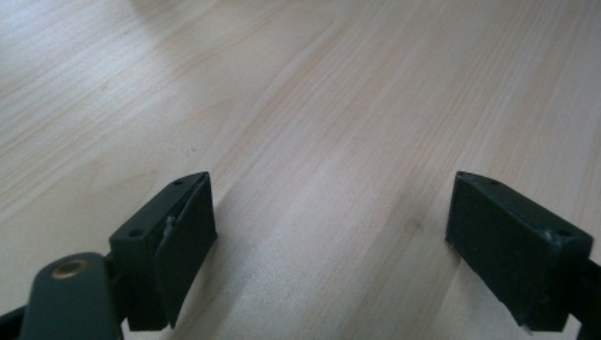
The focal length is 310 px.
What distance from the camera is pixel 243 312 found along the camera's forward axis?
9.3 cm

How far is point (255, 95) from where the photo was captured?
134 millimetres

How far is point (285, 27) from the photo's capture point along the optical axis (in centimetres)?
15.6

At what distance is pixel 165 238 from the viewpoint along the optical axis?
6.4cm

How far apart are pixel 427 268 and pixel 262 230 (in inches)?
2.19

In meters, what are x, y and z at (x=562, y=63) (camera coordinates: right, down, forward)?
(0.125, -0.051, 0.146)

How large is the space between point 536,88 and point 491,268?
10.6cm

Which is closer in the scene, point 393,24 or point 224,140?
point 224,140

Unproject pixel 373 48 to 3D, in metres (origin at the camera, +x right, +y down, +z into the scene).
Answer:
(0.035, -0.059, 0.150)

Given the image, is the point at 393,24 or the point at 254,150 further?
the point at 393,24

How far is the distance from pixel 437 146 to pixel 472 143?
0.015m

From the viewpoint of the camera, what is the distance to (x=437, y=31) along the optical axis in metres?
0.156

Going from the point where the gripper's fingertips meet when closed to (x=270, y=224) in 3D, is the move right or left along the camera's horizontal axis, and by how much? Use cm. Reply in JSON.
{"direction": "left", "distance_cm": 2.0}

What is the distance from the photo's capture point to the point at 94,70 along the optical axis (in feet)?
0.463

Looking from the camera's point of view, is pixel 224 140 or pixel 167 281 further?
pixel 224 140

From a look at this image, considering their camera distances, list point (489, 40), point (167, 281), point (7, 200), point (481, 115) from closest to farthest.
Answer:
point (167, 281), point (7, 200), point (481, 115), point (489, 40)

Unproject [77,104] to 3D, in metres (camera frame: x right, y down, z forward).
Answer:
(-0.096, -0.028, 0.131)

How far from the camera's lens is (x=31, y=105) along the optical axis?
13.1cm

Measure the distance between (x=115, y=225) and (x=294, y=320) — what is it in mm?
69

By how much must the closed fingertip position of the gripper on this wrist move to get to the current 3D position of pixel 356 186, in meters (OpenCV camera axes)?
(0.011, -0.002, 0.000)

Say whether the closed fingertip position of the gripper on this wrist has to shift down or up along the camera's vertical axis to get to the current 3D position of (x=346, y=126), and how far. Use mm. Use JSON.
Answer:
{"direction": "up", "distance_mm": 25}

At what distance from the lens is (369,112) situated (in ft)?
0.427

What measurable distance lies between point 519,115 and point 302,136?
0.093 metres

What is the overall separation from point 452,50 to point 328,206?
0.342 ft

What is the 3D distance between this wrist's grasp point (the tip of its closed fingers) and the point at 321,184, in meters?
0.003

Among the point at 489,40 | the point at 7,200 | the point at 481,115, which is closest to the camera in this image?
the point at 7,200

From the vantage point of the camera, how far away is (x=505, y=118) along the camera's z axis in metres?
0.129
